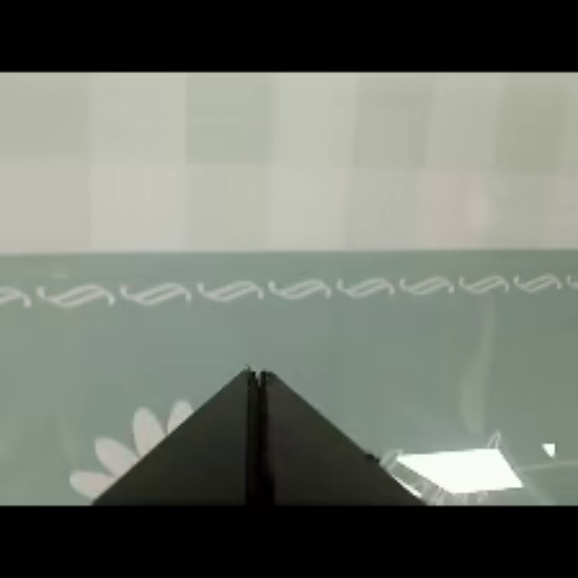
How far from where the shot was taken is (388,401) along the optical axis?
1.095ft

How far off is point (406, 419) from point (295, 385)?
7.1 cm

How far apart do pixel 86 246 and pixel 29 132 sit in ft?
0.166

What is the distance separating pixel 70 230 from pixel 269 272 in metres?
0.091

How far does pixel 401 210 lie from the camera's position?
305 mm

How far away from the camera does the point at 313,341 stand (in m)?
0.311

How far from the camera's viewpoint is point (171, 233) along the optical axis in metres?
0.275

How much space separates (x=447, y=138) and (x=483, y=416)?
16.0 cm

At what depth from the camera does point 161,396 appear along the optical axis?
294 mm

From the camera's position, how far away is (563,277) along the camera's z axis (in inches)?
13.63

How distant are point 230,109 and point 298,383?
13.7 centimetres

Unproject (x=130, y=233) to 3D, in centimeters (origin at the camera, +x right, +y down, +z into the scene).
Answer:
(-6.0, -2.9, 27.0)

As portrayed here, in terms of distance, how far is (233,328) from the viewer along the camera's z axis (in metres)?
0.296

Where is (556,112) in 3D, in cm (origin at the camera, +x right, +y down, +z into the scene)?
(14.5, -9.5, 31.4)

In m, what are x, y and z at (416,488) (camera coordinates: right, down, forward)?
(0.085, 0.109, 0.355)

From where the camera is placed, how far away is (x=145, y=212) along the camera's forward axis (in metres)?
0.269

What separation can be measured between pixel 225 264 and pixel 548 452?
0.783ft

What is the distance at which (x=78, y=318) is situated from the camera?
273 mm
